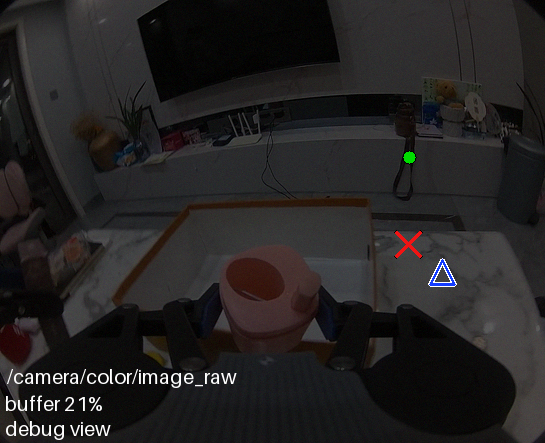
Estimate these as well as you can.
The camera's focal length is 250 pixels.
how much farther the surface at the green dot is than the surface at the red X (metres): 0.695
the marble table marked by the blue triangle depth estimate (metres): 0.319
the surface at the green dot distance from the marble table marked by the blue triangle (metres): 0.965
